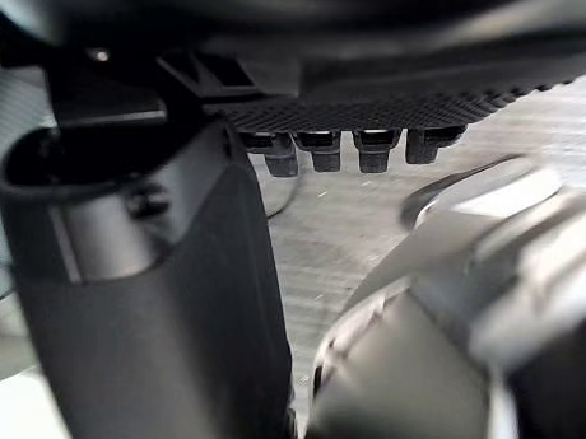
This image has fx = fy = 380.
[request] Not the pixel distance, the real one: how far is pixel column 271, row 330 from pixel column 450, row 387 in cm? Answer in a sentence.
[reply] distance from pixel column 271, row 330 to pixel column 450, row 387 is roughly 3.8 centimetres
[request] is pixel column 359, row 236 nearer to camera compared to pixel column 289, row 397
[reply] No
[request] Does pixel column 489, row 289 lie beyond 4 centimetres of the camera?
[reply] Yes
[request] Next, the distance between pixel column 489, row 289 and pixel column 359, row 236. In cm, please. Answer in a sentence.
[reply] Pixel column 489, row 289 and pixel column 359, row 236 sit about 47.6 centimetres from each other.
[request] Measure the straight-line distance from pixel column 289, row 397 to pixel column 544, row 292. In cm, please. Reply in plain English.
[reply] Straight-line distance, pixel column 289, row 397 to pixel column 544, row 292: 7.1 centimetres.
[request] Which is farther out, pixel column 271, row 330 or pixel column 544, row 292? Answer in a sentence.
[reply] Between pixel column 271, row 330 and pixel column 544, row 292, the greater distance from the camera belongs to pixel column 544, row 292.
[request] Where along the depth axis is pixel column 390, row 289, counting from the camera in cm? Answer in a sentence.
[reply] Measured from the camera, pixel column 390, row 289 is 11.4 centimetres away.
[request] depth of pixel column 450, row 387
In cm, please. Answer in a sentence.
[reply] From the look of it, pixel column 450, row 387 is 7.4 centimetres from the camera.
